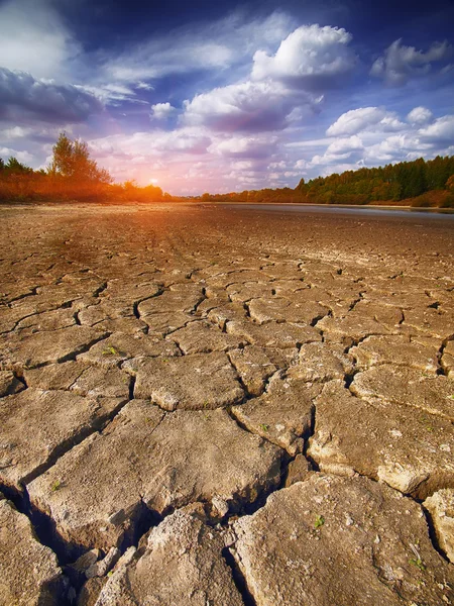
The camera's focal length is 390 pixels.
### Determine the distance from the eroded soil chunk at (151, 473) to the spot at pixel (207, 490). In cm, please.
10.1 cm

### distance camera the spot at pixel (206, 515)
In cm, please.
Maybe 60.1 cm.

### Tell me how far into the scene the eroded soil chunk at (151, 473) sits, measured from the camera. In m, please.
0.667 m or so.

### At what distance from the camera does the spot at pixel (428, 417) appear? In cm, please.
It's about 81.5 cm away.

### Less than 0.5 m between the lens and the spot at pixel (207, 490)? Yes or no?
no

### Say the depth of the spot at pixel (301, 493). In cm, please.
Roughly 63.3 cm from the viewpoint.

